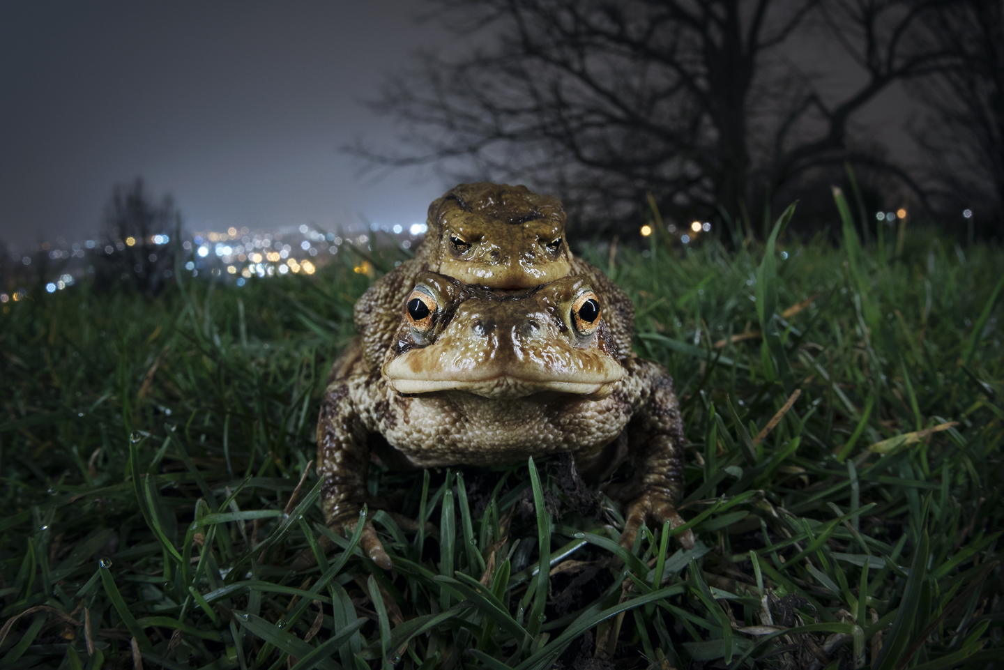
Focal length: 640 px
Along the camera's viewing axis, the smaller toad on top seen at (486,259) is 12 cm out.
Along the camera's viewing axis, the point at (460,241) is 12 cm out.
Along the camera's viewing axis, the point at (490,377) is 10 cm out.
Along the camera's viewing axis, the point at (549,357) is 10 cm out.
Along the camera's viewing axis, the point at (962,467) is 13 cm out.
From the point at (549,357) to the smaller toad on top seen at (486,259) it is 3 cm.
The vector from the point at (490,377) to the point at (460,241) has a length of 4 cm.
